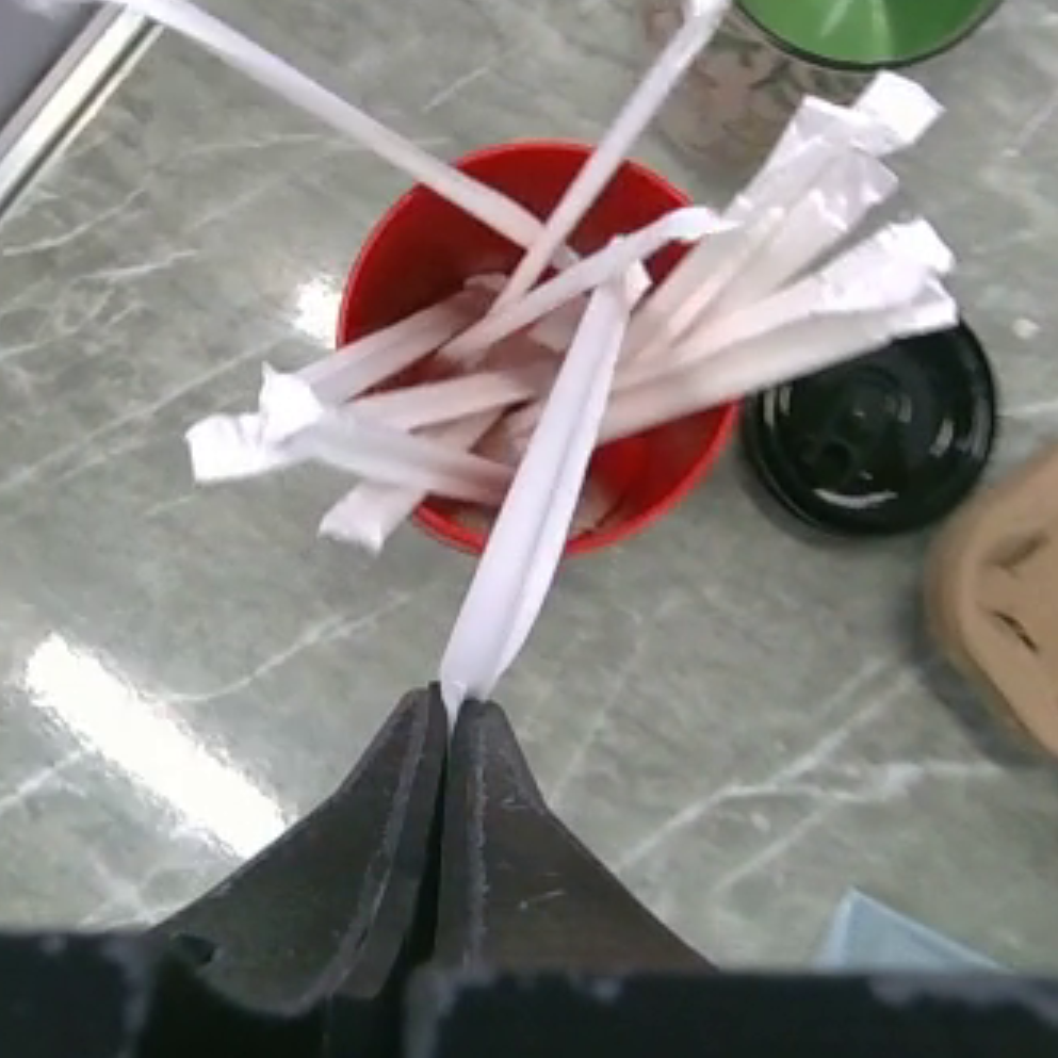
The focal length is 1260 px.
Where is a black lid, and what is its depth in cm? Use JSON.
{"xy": [867, 445], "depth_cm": 46.0}
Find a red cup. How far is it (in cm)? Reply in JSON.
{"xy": [426, 244], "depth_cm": 34.0}
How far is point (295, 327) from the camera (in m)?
0.466
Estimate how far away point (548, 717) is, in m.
0.473
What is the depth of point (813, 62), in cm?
36.9
